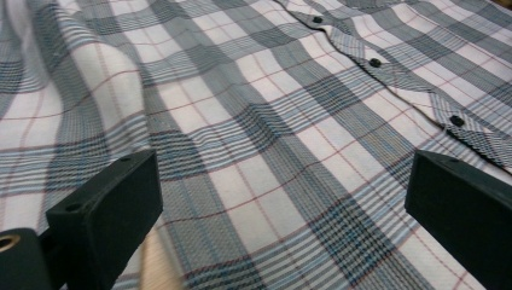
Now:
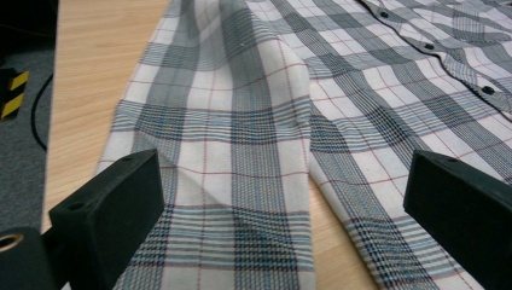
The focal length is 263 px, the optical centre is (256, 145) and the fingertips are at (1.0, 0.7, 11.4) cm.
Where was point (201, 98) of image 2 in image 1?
[12, 133]
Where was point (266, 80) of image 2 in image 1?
[92, 97]
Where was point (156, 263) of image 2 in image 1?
out of view
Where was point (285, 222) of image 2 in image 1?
out of view
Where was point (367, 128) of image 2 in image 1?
[234, 135]
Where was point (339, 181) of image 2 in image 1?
[180, 221]
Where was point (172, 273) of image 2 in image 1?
out of view
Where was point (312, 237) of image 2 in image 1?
out of view
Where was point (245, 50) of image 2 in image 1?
[62, 60]
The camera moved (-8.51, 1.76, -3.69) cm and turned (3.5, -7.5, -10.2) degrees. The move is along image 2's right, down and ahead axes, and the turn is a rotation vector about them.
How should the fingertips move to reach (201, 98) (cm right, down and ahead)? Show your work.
In image 1: (12, 133)
Lens distortion: small
Corrected for the turn = (12, 133) rotated by (-3.5, 7.5, 10.2) degrees = (74, 114)
Disparity in x = 74 − 201 = -127 px
Pixels from centre = 74 − 256 = -182 px
Depth = (focal length × move right − pixels from centre × move ahead) / disparity = (263 × (-8.51) − (-182) × (-3.69)) / (-127) = (-2238.13 − 671.58) / (-127) = -2909.71 / (-127) = 22.9 cm
Right of the camera = (x − centre x) × depth / focal length = (201 − 256) × 22.9 / 263 = -4.8 cm
Down from the camera = (y − centre y) × depth / focal length = (98 − 145) × 22.9 / 263 = -4.1 cm
From the fingertips = (right, down, depth) − fingertips = (-4.8, -4.1, 22.9) − (1.0, 0.7, 11.4) = (-5.8, -4.8, 11.5) cm
Between the fingers? no
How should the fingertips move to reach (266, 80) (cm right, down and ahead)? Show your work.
In image 1: (92, 97)
Lens distortion: small
Corrected for the turn = (92, 97) rotated by (-3.5, 7.5, 10.2) degrees = (146, 93)
Disparity in x = 146 − 266 = -120 px
Pixels from centre = 146 − 256 = -110 px
Depth = (focal length × move right − pixels from centre × move ahead) / disparity = (263 × (-8.51) − (-110) × (-3.69)) / (-120) = (-2238.13 − 405.9) / (-120) = -2644.03 / (-120) = 22.0 cm
Right of the camera = (x − centre x) × depth / focal length = (266 − 256) × 22.0 / 263 = 0.8 cm
Down from the camera = (y − centre y) × depth / focal length = (80 − 145) × 22.0 / 263 = -5.4 cm
From the fingertips = (right, down, depth) − fingertips = (0.8, -5.4, 22.0) − (1.0, 0.7, 11.4) = (-0.2, -6.1, 10.6) cm
Between the fingers? no
